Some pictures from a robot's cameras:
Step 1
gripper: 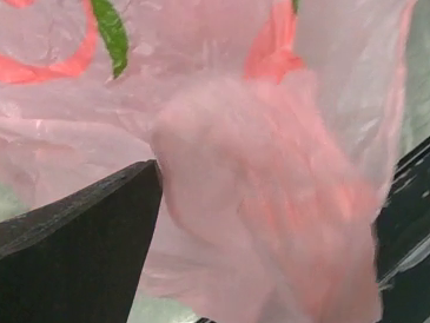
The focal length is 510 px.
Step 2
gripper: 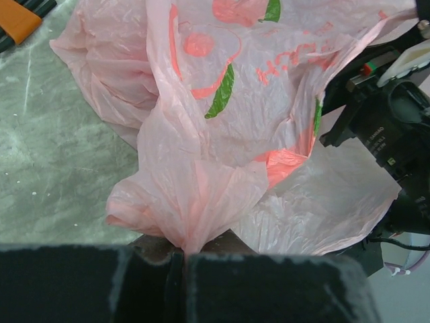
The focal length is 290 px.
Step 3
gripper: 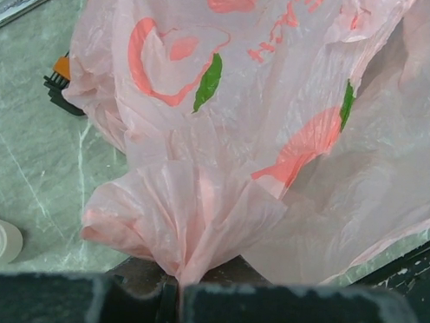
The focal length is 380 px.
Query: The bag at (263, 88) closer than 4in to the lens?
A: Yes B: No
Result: B
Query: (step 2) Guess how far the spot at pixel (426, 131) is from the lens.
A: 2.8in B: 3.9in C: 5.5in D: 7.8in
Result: D
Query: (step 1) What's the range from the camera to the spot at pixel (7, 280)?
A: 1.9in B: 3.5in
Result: B
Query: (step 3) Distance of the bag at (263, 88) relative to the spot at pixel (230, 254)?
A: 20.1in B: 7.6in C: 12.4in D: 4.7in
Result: D
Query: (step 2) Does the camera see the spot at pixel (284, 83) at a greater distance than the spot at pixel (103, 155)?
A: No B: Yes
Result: A
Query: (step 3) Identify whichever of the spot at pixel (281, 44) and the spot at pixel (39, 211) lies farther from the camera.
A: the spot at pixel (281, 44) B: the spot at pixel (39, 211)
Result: B
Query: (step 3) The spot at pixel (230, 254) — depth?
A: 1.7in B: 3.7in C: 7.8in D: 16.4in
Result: B
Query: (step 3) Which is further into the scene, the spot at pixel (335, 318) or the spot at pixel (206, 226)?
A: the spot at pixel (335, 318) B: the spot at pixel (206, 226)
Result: B
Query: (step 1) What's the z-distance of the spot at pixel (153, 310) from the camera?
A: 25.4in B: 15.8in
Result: B
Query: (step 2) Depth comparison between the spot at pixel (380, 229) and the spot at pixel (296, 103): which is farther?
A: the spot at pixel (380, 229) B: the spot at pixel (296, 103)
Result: A
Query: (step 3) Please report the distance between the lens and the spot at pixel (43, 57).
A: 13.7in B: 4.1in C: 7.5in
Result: A
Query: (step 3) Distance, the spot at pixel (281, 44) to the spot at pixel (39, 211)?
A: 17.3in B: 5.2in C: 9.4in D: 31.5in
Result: C
